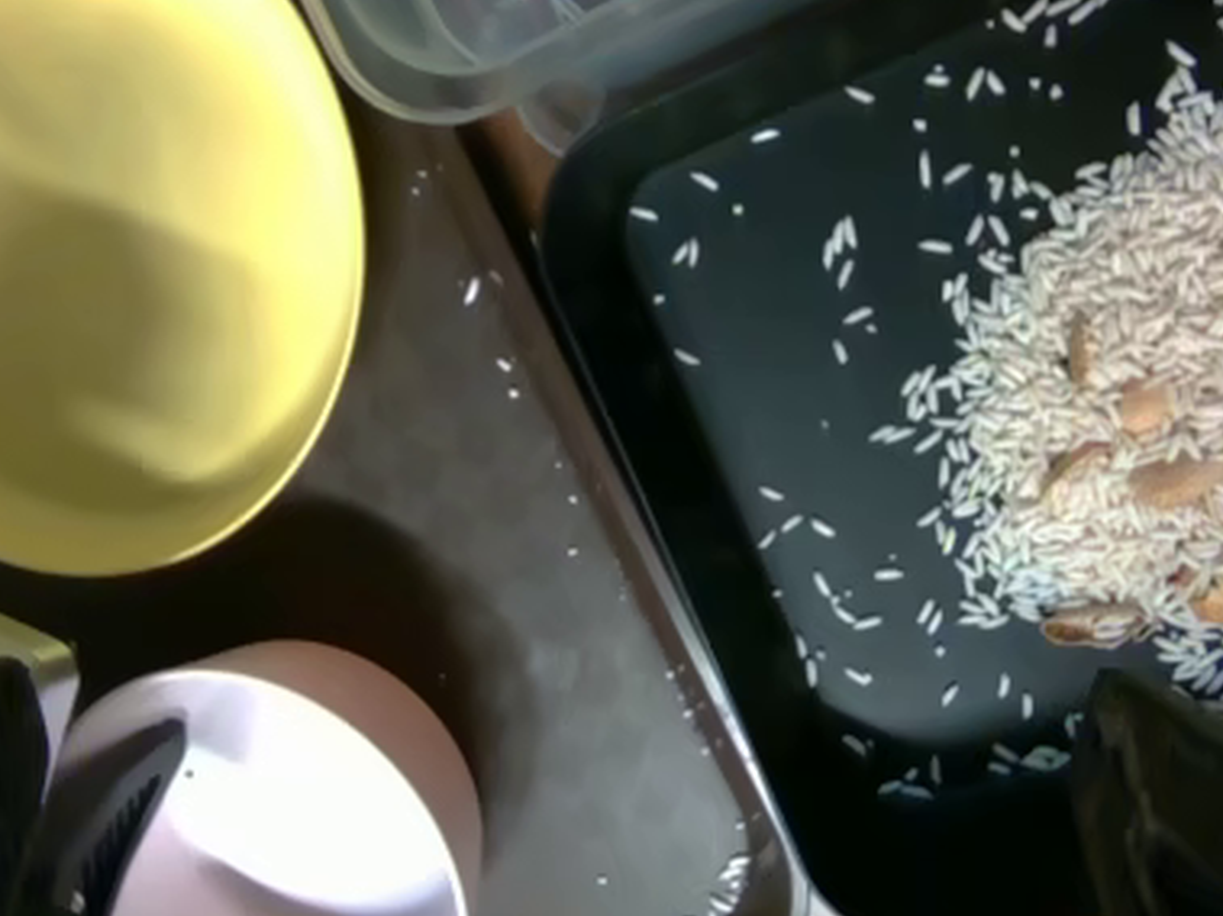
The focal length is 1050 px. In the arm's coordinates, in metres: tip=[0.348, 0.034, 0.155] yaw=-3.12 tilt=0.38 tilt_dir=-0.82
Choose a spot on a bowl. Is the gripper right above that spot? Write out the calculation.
Bowl: at (308, 859)
Going straight down, the gripper lands at: (723, 423)
Offset right in the image ≈ -0.113 m
Offset up in the image ≈ -0.133 m
Image right, in the arm's axes = (cos(yaw), sin(yaw)) = (cos(-3.12), sin(-3.12)) = (-1.000, -0.022)
Image up, in the arm's axes = (-sin(yaw), cos(yaw)) = (0.022, -1.000)
Move = offset right × image right + offset up × image up = -0.113 × (-1.000, -0.022) + (-0.133) × (0.022, -1.000) = (0.110, 0.135) m
Target = tip + move = (0.348, 0.034) + (0.110, 0.135) = (0.458, 0.169) m
Distance to move = √(0.110² + 0.135²) = 0.174 m
Lined up (within 0.02 m)? 0.174 ≥ 0.02, so no
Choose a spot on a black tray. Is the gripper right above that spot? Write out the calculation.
Black tray: at (947, 872)
Going straight down, the gripper lands at: (723, 423)
Offset right in the image ≈ 0.057 m
Offset up in the image ≈ -0.105 m
Image right, in the arm's axes = (cos(yaw), sin(yaw)) = (cos(-3.12), sin(-3.12)) = (-1.000, -0.022)
Image up, in the arm's axes = (-sin(yaw), cos(yaw)) = (0.022, -1.000)
Move = offset right × image right + offset up × image up = 0.057 × (-1.000, -0.022) + (-0.105) × (0.022, -1.000) = (-0.059, 0.104) m
Target = tip + move = (0.348, 0.034) + (-0.059, 0.104) = (0.289, 0.138) m
Distance to move = √((-0.059)² + 0.104²) = 0.120 m
Lined up (within 0.02 m)? 0.120 ≥ 0.02, so no
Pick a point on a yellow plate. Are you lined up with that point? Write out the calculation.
Yellow plate: at (56, 198)
Going straight down, the gripper lands at: (723, 423)
Offset right in the image ≈ -0.181 m
Offset up in the image ≈ 0.053 m
Image right, in the arm's axes = (cos(yaw), sin(yaw)) = (cos(-3.12), sin(-3.12)) = (-1.000, -0.022)
Image up, in the arm's axes = (-sin(yaw), cos(yaw)) = (0.022, -1.000)
Move = offset right × image right + offset up × image up = -0.181 × (-1.000, -0.022) + 0.053 × (0.022, -1.000) = (0.182, -0.049) m
Target = tip + move = (0.348, 0.034) + (0.182, -0.049) = (0.530, -0.015) m
Distance to move = √(0.182² + (-0.049)²) = 0.188 m
Lined up (within 0.02 m)? 0.188 ≥ 0.02, so no
